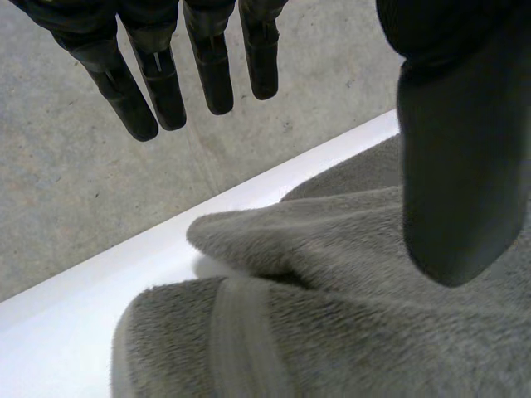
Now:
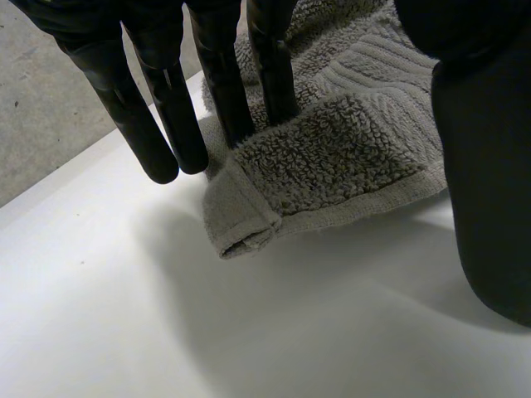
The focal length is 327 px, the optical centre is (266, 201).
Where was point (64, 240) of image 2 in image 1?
[99, 334]
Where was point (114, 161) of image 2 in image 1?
[153, 265]
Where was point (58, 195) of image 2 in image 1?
[105, 282]
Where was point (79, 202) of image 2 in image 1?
[118, 299]
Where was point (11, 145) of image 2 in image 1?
[84, 225]
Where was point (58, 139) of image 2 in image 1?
[118, 224]
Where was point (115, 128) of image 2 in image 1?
[164, 222]
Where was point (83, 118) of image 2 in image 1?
[141, 211]
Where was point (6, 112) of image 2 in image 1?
[88, 201]
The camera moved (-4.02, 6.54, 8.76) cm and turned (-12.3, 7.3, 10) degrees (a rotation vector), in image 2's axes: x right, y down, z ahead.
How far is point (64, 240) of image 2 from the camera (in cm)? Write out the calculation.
Match in image 1: (99, 334)
Lens distortion: small
With the camera's turn undone = (99, 334) rotated by (12.3, -7.3, -10) degrees = (78, 294)
Disparity in y = 294 - 240 = 54 px
Pixels from centre = 294 - 201 = 93 px
Depth = (focal length × move down - pixels from centre × move ahead) / disparity = (327 × 6.54 - 93 × 8.76) / 54 = (2138.58 - 814.68) / 54 = 1323.9 / 54 = 24.5 cm
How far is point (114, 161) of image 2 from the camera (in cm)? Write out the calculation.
Match in image 1: (153, 265)
Lens distortion: small
With the camera's turn undone = (153, 265) rotated by (12.3, -7.3, -10) degrees = (115, 218)
Disparity in y = 218 - 161 = 57 px
Pixels from centre = 218 - 201 = 17 px
Depth = (focal length × move down - pixels from centre × move ahead) / disparity = (327 × 6.54 - 17 × 8.76) / 57 = (2138.58 - 148.92) / 57 = 1989.66 / 57 = 34.9 cm
